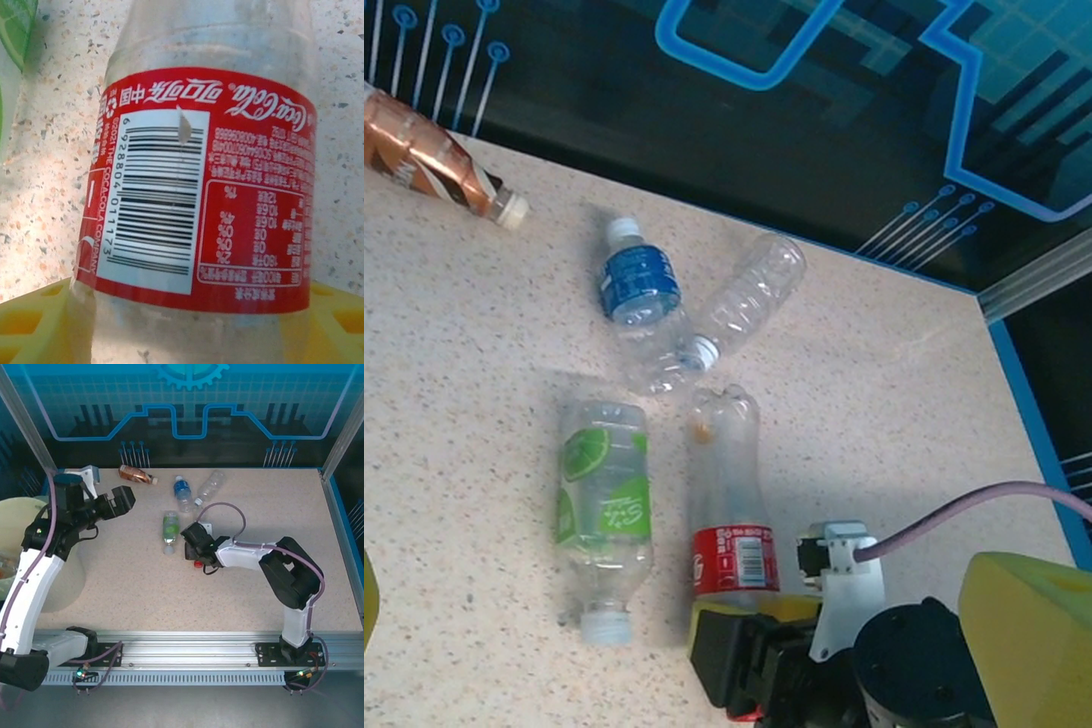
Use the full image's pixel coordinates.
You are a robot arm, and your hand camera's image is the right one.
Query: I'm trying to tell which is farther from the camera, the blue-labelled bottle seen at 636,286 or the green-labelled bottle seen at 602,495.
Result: blue-labelled bottle
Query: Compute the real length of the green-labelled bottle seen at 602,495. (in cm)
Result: 15.9
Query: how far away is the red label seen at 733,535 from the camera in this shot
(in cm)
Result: 42.4
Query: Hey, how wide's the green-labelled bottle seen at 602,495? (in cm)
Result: 6.5
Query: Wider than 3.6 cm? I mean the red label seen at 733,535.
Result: yes
